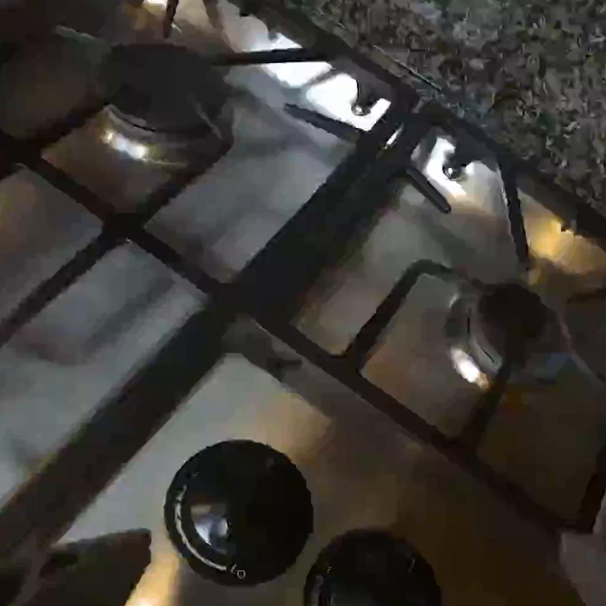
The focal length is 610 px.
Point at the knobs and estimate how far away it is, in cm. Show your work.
Pixel: (373, 605)
Edge pixels: (303, 605), (442, 605)
Span in the image = 442 - 303 = 139 px
Real span ≈ 6.7 cm
Distance = focal length · real span / span in the image = 610 · 6.7 / 139 = 29.4 cm
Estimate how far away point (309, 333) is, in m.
0.32
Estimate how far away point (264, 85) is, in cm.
41.9
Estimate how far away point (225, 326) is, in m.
0.31
